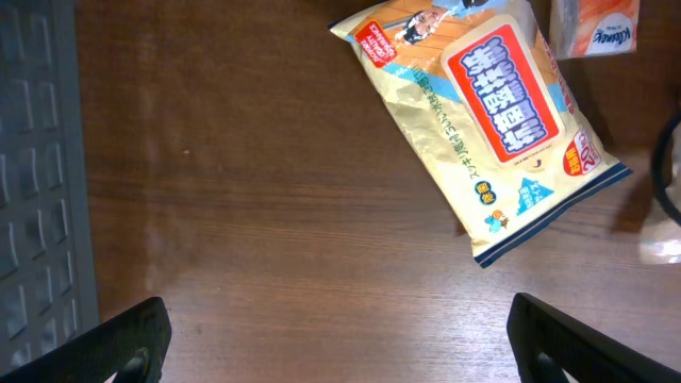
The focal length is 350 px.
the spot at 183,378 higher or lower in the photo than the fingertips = lower
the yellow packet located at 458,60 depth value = 23 cm
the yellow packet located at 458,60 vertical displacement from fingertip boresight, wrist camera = 5 cm up
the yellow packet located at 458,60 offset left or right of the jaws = 8 cm right
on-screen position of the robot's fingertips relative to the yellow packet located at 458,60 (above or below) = below
